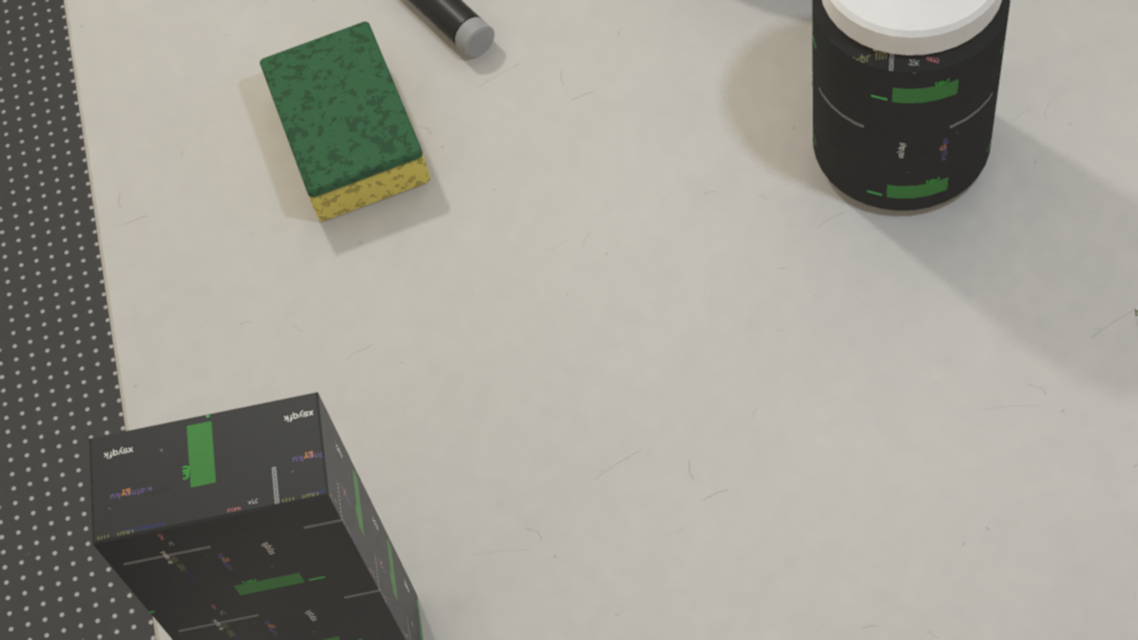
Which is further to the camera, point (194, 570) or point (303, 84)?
point (303, 84)

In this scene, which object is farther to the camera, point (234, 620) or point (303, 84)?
point (303, 84)

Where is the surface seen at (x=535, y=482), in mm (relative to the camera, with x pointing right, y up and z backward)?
(-14, -70, -792)

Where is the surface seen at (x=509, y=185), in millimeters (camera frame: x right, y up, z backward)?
(-28, 64, -873)

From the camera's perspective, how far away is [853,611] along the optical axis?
0.746m

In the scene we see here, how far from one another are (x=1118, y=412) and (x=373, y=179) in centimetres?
35.0

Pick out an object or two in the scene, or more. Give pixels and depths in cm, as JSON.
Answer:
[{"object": "sponge", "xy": [344, 121], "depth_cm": 87.0}]

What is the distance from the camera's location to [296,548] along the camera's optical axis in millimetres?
624

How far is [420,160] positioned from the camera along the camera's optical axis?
863 mm

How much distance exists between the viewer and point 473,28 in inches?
35.49

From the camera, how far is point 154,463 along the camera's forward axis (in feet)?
2.000

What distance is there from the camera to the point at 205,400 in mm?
832

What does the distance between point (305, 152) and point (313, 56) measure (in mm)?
57

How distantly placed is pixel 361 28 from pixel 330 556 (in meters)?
0.346

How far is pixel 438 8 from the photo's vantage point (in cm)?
91.2

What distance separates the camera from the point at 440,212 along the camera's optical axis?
87.0 centimetres

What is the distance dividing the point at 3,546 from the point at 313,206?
885 millimetres

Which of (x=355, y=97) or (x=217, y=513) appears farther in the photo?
(x=355, y=97)
